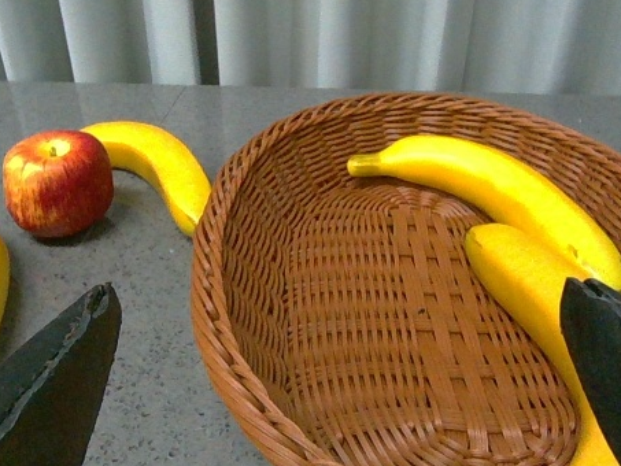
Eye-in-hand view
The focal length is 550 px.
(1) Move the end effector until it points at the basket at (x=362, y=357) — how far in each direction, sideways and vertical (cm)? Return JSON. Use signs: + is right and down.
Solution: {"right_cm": 3.4, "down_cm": 15.0}
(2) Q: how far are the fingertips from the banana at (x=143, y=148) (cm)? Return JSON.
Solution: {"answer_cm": 34.3}
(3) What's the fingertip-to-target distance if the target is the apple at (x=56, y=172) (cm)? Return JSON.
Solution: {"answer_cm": 29.4}
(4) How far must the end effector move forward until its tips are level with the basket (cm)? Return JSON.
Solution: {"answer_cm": 11.7}
